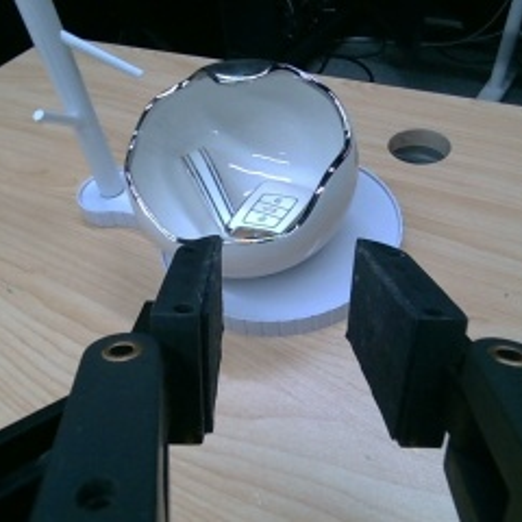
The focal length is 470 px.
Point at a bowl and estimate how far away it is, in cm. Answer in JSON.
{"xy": [242, 159], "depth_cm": 32.8}
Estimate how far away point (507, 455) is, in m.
0.056
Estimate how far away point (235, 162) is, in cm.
32.8
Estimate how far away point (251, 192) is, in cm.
31.9
